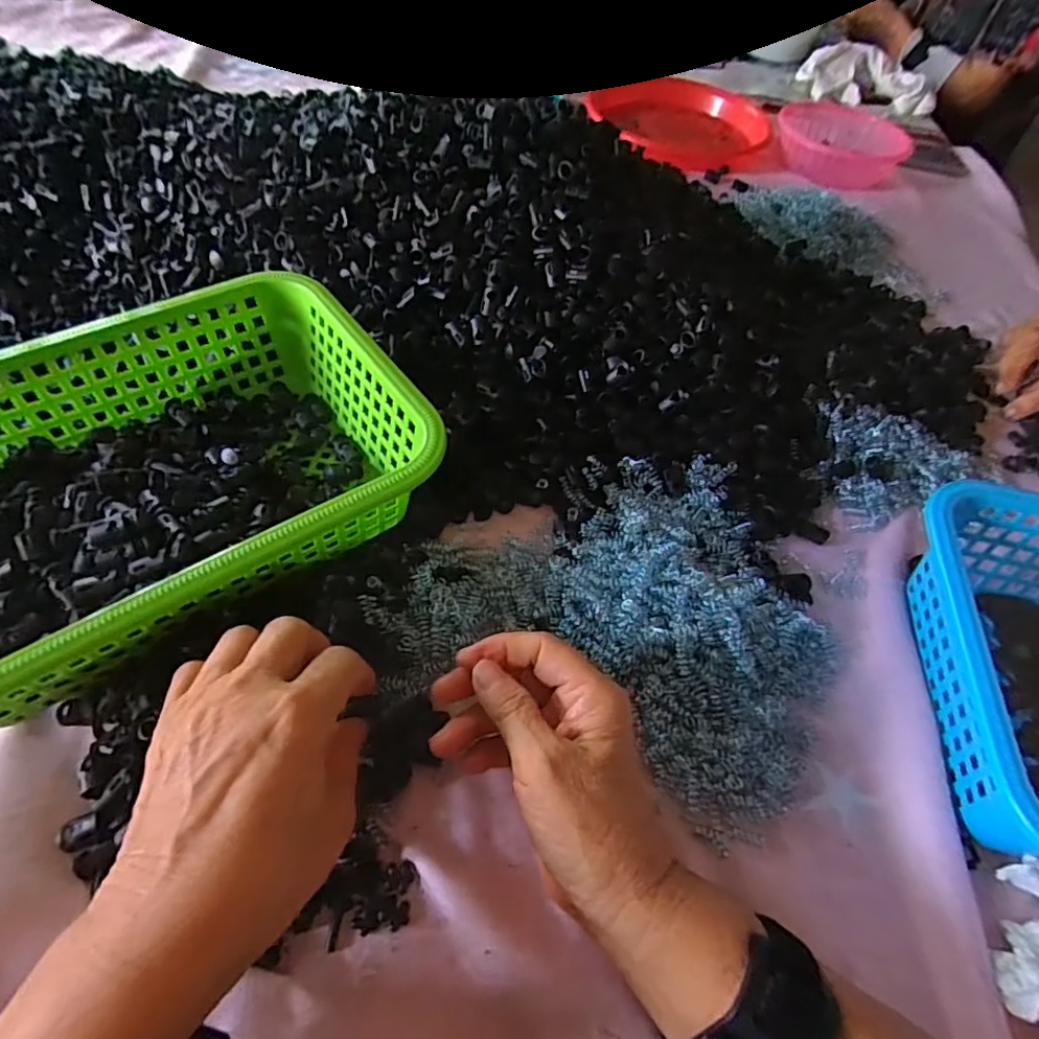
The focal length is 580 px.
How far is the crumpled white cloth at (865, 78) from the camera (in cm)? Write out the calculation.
Edge pixels: (795, 73), (935, 102)
Physical span ≈ 23.1 cm
Apparent span = √((935 − 795)² + (102 − 73)²) = 143 px
Distance from the camera = focal length × physical span / apparent span = 580 × 23.1 / 143 = 93.7 cm
